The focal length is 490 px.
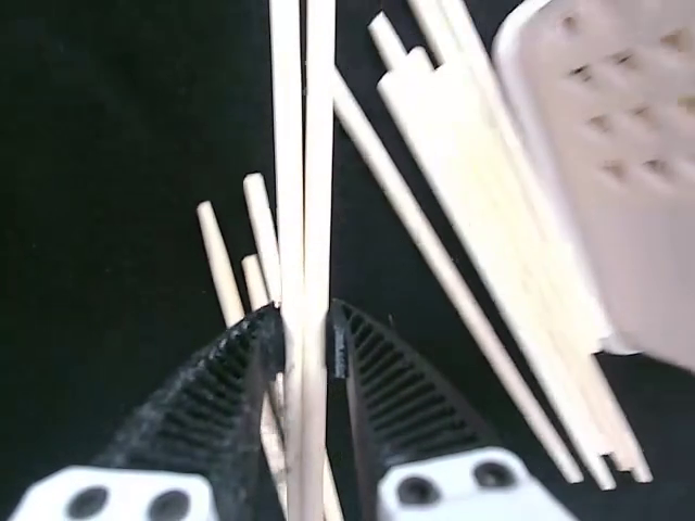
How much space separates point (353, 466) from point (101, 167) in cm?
14.0

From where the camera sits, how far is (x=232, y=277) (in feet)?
0.563

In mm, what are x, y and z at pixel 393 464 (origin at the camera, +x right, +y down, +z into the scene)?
(9, 35, 83)

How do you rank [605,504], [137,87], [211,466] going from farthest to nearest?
1. [605,504]
2. [137,87]
3. [211,466]

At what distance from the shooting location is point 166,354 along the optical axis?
0.169 m

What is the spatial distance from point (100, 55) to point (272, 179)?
0.066m

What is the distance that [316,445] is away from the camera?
13.5 centimetres

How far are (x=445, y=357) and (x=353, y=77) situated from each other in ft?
0.360

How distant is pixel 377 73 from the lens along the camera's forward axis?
175 millimetres

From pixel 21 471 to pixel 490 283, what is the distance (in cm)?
17.7

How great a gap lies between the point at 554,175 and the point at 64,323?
0.179 meters

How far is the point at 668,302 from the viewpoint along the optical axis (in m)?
0.154

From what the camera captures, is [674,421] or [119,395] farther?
[674,421]

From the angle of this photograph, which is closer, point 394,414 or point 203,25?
point 394,414

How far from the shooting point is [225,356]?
11.0cm

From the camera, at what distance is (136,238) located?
0.164 m

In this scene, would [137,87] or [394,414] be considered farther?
[137,87]

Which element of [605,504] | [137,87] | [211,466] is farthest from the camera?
[605,504]

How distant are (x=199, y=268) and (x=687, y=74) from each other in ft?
0.491

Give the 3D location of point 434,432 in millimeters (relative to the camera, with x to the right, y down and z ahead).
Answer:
(17, 32, 90)

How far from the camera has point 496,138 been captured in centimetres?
18.6

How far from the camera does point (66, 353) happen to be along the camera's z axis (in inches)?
6.39

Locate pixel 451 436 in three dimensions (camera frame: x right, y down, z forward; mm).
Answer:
(20, 33, 88)
